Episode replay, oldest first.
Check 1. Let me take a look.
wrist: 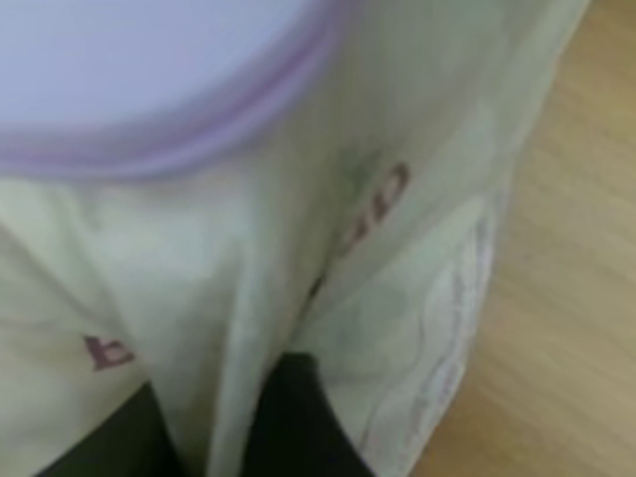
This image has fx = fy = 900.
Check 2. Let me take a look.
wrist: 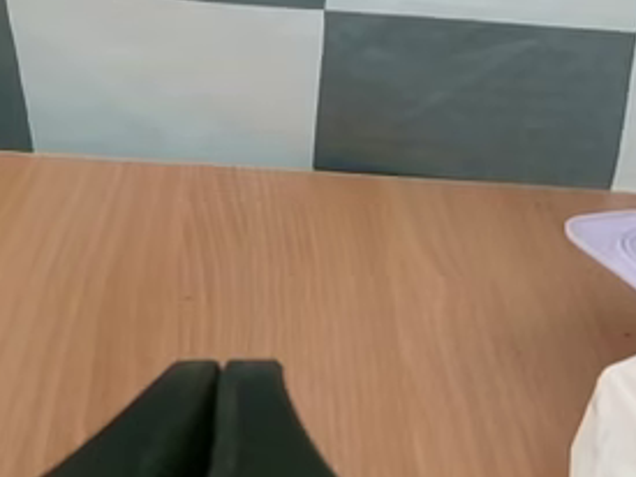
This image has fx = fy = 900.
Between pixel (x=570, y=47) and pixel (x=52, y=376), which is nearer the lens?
Pixel (x=52, y=376).
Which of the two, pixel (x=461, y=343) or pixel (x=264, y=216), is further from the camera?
Pixel (x=264, y=216).
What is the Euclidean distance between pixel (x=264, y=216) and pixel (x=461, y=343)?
Approx. 0.115 m.
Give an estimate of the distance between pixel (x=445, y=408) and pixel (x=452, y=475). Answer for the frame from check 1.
Approx. 0.012 m.
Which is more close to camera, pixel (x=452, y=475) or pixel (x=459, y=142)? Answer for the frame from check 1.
Pixel (x=452, y=475).
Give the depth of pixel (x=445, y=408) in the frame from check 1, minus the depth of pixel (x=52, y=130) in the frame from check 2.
-0.313 m.
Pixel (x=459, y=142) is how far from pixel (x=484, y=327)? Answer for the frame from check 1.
Approx. 0.040 m.
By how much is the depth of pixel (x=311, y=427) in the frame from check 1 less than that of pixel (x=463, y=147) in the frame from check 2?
0.349 m.
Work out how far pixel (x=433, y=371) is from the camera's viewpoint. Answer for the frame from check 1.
Approx. 0.153 m.
